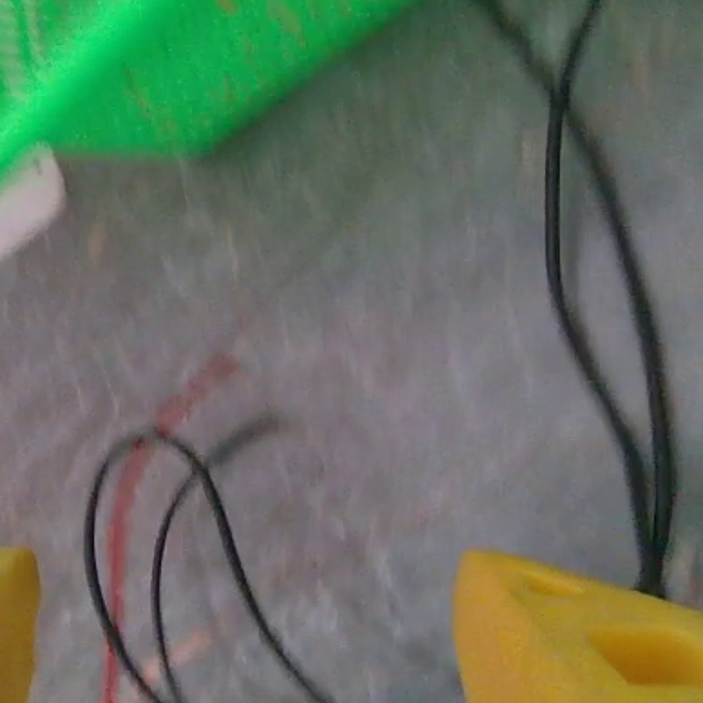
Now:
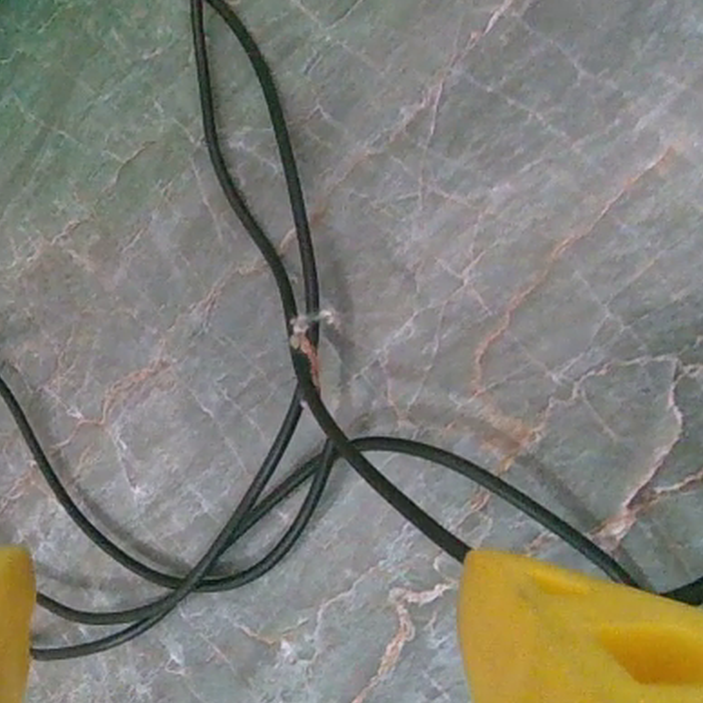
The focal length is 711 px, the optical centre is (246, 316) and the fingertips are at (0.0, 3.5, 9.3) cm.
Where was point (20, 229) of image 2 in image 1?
[296, 325]
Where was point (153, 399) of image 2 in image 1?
[427, 545]
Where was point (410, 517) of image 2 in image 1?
out of view
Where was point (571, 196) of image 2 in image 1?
out of view
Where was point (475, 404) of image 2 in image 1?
out of view
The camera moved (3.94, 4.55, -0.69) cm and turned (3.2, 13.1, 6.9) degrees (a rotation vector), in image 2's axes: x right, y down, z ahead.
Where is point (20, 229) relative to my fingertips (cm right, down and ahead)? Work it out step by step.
Same point in image 1: (296, 325)
Lens distortion: small
Corrected for the turn = (296, 325) rotated by (-3.2, -13.1, -6.9) degrees = (136, 369)
Shift in y = 369 - 229 = 140 px
Pixels from centre = 369 - 316 = 53 px
Depth = (focal length * move down - pixels from centre * move ahead) / shift = (711 * 4.55 - 53 * (-0.69)) / 140 = (3235.05 - (-36.57)) / 140 = 3271.62 / 140 = 23.4 cm
Right of the camera = (x - centre x) * depth / focal length = (20 - 246) * 23.4 / 711 = -7.4 cm
Down from the camera = (y - centre y) * depth / focal length = (229 - 316) * 23.4 / 711 = -2.9 cm
From the fingertips = (right, down, depth) - fingertips = (-7.4, -2.9, 23.4) - (0.0, 3.5, 9.3) = (-7.4, -6.4, 14.1) cm
If I closed now, would that point be between the fingertips? no
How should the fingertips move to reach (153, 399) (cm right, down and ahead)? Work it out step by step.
Same point in image 1: (427, 545)
Lens distortion: small
Corrected for the turn = (427, 545) rotated by (-3.2, -13.1, -6.9) degrees = (291, 567)
Shift in y = 567 - 399 = 168 px
Pixels from centre = 567 - 316 = 251 px
Depth = (focal length * move down - pixels from centre * move ahead) / shift = (711 * 4.55 - 251 * (-0.69)) / 168 = (3235.05 - (-173.19)) / 168 = 3408.24 / 168 = 20.3 cm
Right of the camera = (x - centre x) * depth / focal length = (153 - 246) * 20.3 / 711 = -2.7 cm
Down from the camera = (y - centre y) * depth / focal length = (399 - 316) * 20.3 / 711 = 2.4 cm
From the fingertips = (right, down, depth) - fingertips = (-2.7, 2.4, 20.3) - (0.0, 3.5, 9.3) = (-2.7, -1.1, 11.0) cm
If I closed now, would that point be between the fingertips? no
